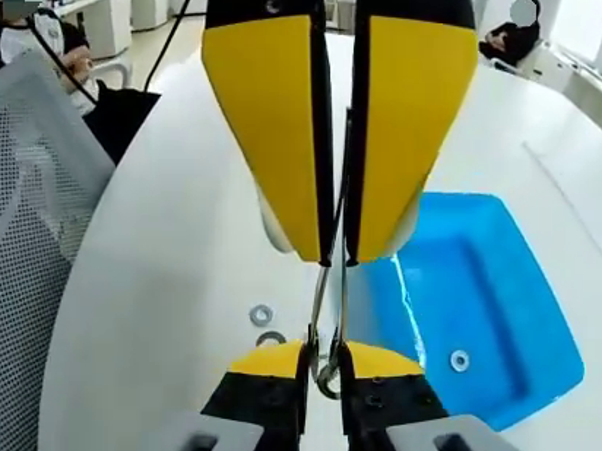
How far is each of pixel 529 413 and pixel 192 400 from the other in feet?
0.620

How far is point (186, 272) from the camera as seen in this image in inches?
8.39

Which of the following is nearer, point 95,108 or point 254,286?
point 254,286

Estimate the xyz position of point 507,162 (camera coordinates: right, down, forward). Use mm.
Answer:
(287, -84, 355)

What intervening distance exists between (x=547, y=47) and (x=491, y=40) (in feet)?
4.686

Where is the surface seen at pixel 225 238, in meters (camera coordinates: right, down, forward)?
(-0.059, 0.011, 0.237)

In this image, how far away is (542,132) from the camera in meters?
0.456

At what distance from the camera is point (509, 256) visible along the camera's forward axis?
0.200m

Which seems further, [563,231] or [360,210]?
[563,231]

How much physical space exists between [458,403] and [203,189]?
26.5cm

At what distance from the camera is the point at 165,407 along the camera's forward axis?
0.149 meters

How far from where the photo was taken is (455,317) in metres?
0.201

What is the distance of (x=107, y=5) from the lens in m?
2.013

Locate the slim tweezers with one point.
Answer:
[344, 298]

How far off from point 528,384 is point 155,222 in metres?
0.318

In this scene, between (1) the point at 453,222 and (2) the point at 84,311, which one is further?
(1) the point at 453,222

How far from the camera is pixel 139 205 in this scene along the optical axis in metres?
0.250

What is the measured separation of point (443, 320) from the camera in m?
0.199
